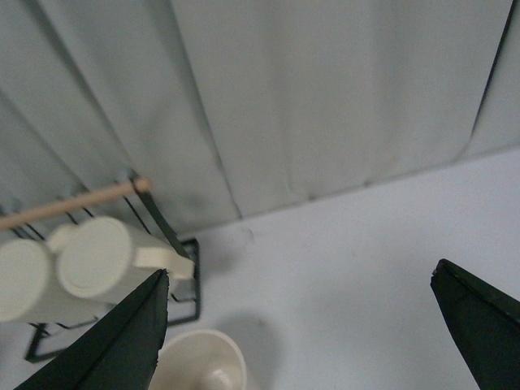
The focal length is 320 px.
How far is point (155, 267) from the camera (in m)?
0.308
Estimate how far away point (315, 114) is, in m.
0.367
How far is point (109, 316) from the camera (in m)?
0.077
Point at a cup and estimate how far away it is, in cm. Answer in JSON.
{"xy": [109, 256], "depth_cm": 30.9}
